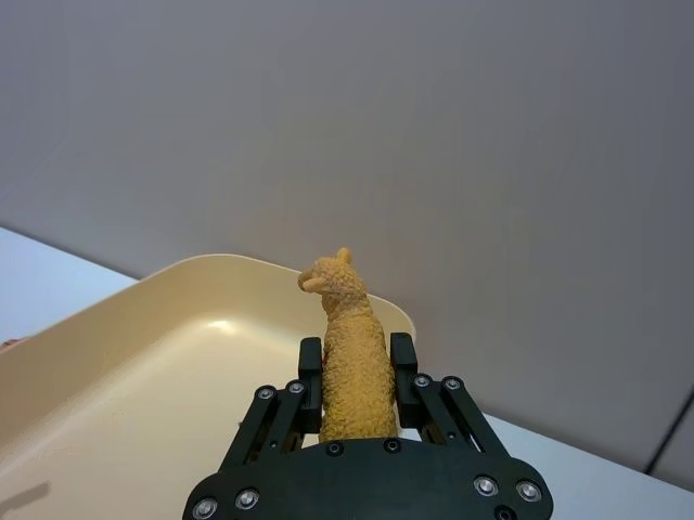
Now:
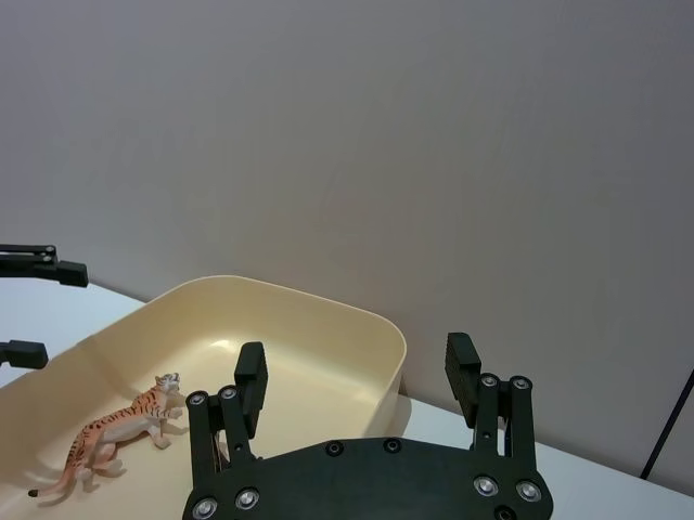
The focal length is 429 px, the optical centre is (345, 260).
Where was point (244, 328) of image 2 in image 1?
[243, 308]
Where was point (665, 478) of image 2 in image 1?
[669, 474]
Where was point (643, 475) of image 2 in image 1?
[646, 470]
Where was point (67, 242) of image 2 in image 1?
[58, 213]
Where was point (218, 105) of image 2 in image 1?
[227, 73]
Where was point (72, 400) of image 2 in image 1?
[61, 375]
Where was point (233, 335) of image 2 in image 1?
[232, 315]
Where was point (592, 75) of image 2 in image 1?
[632, 53]
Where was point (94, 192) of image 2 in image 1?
[89, 161]
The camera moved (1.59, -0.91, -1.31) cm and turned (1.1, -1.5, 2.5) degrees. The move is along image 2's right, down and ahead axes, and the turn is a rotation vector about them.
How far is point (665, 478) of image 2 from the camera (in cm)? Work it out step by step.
In image 1: (669, 474)
Lens distortion: small
Without the rotation = (669, 474) rotated by (-1.1, 1.5, -2.5) degrees = (700, 474)
Shift in x = 700 - 665 = 35 px
Pixels from centre = 700 - 345 = 355 px
Depth = (focal length · move right - pixels from centre · move ahead) / shift = (429 · 1.59 - 355 · (-1.31)) / 35 = (682.11 - (-465.05)) / 35 = 1147.16 / 35 = 32.8 cm
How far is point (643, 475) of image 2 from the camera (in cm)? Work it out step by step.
In image 1: (646, 470)
Lens distortion: small
Without the rotation = (646, 470) rotated by (-1.1, 1.5, -2.5) degrees = (675, 470)
Shift in x = 675 - 643 = 32 px
Pixels from centre = 675 - 345 = 330 px
Depth = (focal length · move right - pixels from centre · move ahead) / shift = (429 · 1.59 - 330 · (-1.31)) / 32 = (682.11 - (-432.3)) / 32 = 1114.41 / 32 = 34.8 cm
